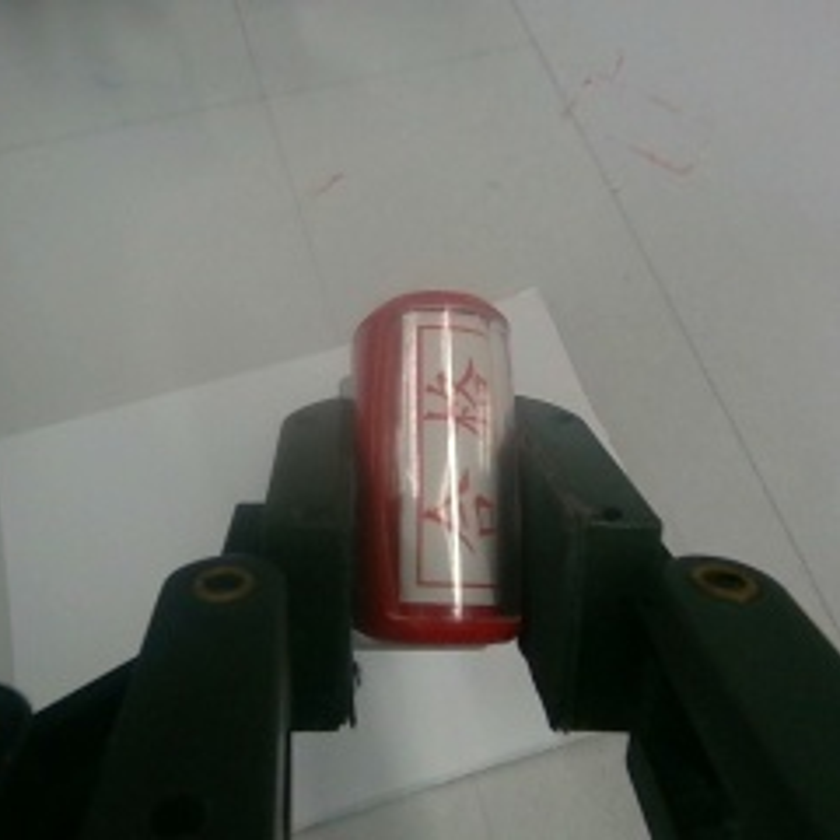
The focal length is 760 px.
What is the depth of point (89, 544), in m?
0.181
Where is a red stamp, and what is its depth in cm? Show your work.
Location: (442, 467)
Opposite edges: (429, 291), (442, 645)
Size in pixels = sqrt((442 - 429)^2 + (645 - 291)^2) = 354 px
Actual size: about 4.4 cm
Depth = focal length * actual size / size in pixels = 760 * 4.4 / 354 = 9.4 cm
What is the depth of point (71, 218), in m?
0.221
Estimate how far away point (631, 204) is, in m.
0.224
